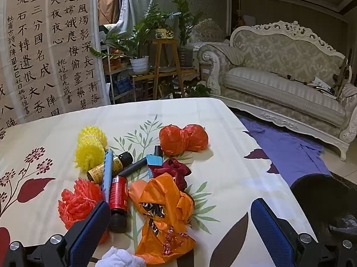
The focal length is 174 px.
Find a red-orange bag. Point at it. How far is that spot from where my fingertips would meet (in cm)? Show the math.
Where the fingertips would meet: at (179, 199), depth ≈ 13.1 cm
Red-orange bag: at (184, 139), depth ≈ 25.9 cm
Forward = object depth - fingertip depth = 25.9 - 13.1 = 12.8 cm
Right of the fingertips ≈ 0.6 cm
Down from the fingertips ≈ -5.7 cm
Total distance = √(forward² + right² + down²) = √(12.8² + 0.6² + (-5.7)²) = 14.0 cm
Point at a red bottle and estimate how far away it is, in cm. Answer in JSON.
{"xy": [118, 198], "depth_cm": 18.3}
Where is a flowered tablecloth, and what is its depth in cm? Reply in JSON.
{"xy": [220, 139], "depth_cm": 30.6}
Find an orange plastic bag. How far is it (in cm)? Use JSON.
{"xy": [166, 216], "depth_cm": 14.4}
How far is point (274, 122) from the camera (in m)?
1.474
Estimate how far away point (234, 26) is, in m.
3.762
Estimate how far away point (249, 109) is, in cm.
157.5
